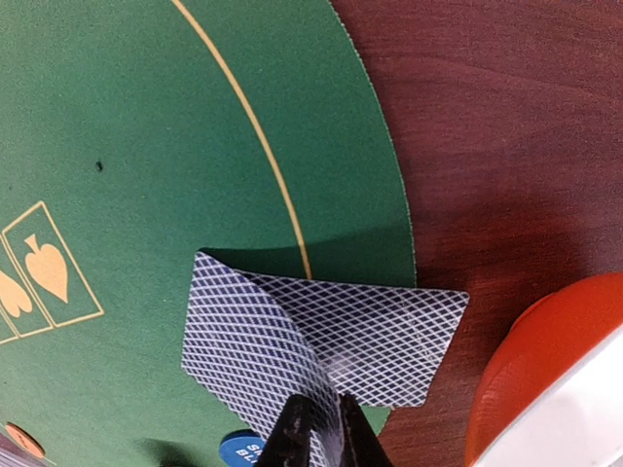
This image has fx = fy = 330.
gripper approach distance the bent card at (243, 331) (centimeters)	2.1
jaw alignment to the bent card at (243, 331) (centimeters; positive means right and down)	[-2.6, -1.4]
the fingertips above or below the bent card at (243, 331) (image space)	below
